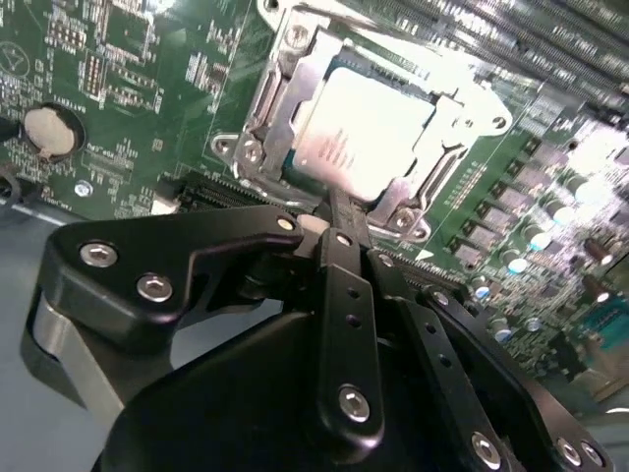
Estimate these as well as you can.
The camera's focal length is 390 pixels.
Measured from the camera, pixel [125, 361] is 66 mm away.
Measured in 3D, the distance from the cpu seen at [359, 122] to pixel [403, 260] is 68 mm.
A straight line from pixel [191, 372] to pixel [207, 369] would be 3 mm long.
